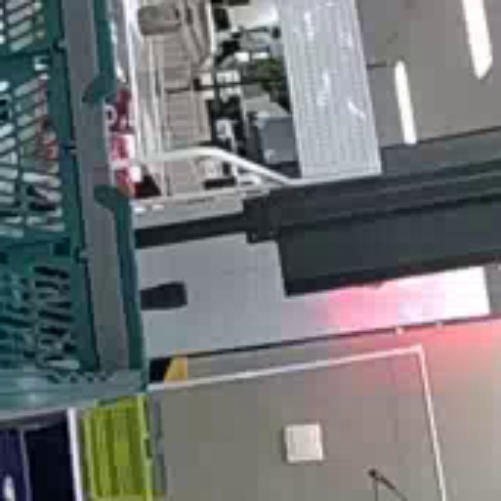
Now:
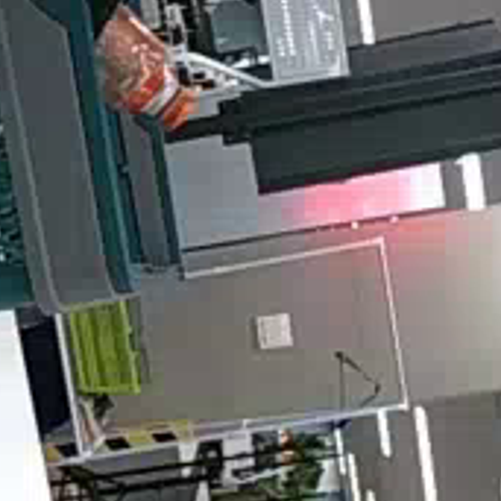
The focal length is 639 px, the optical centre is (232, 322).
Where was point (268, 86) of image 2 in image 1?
[294, 184]
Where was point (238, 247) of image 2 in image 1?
[268, 351]
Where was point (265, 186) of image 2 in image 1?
[292, 287]
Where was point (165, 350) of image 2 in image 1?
[186, 458]
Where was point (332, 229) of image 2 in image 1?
[371, 335]
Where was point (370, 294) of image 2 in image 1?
[409, 406]
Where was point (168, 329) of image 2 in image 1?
[190, 436]
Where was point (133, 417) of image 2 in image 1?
out of view
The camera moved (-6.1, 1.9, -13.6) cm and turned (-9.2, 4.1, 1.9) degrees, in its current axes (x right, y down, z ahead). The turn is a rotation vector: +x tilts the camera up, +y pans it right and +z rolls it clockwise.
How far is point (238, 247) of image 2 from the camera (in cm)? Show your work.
Same point in image 1: (268, 351)
Lens distortion: small
With the camera's turn undone = (268, 351) rotated by (9.2, -4.1, -1.9) degrees = (221, 248)
Shift in x = 221 - 238 = -17 px
Pixels from centre = 221 - 232 = -11 px
Depth = (focal length * move right - pixels from centre * move ahead) / shift = (639 * (-6.1) - (-11) * (-13.6)) / (-17) = (-3897.9 - 149.6) / (-17) = -4047.5 / (-17) = 238.1 cm
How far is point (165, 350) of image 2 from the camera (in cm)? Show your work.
Same point in image 1: (186, 458)
Lens distortion: small
With the camera's turn undone = (186, 458) rotated by (9.2, -4.1, -1.9) degrees = (144, 356)
Shift in x = 144 - 165 = -21 px
Pixels from centre = 144 - 232 = -88 px
Depth = (focal length * move right - pixels from centre * move ahead) / shift = (639 * (-6.1) - (-88) * (-13.6)) / (-21) = (-3897.9 - 1196.8) / (-21) = -5094.7 / (-21) = 242.6 cm
